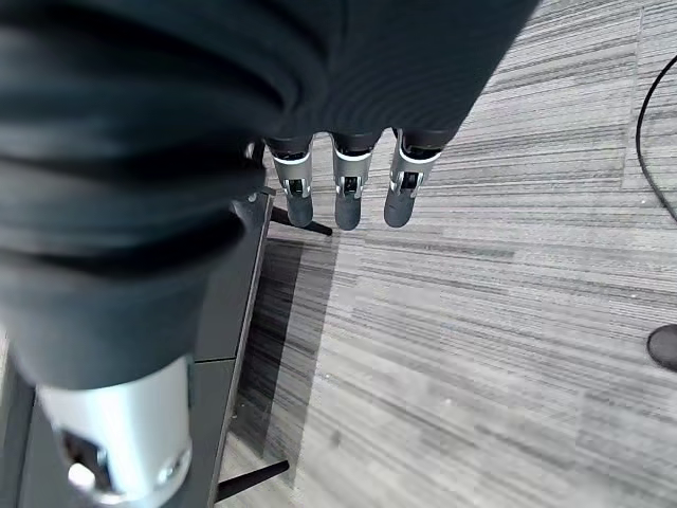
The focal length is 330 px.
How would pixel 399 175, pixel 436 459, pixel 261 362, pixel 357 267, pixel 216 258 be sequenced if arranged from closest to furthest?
pixel 216 258 → pixel 399 175 → pixel 436 459 → pixel 357 267 → pixel 261 362

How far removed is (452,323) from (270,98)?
639mm

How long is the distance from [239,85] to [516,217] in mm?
632

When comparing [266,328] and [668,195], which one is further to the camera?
[266,328]

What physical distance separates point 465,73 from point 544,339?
57.7cm

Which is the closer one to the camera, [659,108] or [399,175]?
[399,175]

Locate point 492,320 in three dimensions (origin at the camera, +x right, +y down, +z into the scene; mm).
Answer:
(297, 87, 586)

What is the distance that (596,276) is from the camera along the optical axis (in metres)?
0.495

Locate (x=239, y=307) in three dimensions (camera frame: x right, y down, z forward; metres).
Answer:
(-0.170, 0.076, 0.685)

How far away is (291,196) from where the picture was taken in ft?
0.558

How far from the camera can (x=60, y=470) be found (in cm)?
49.9

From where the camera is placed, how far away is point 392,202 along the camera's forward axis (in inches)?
6.42

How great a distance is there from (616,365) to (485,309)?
0.189 m

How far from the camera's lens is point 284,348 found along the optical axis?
941 mm

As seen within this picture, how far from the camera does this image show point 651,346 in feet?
1.454

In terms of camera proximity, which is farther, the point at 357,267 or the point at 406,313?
the point at 357,267

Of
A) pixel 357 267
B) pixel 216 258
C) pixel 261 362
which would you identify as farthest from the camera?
pixel 261 362

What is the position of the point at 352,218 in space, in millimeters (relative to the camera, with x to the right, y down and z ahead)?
(17, -30, 191)

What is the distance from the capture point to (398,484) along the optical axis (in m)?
0.672

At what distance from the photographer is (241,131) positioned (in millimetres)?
63

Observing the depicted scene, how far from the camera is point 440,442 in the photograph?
62.3cm

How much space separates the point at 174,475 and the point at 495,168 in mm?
686

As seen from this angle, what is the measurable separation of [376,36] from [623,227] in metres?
0.594
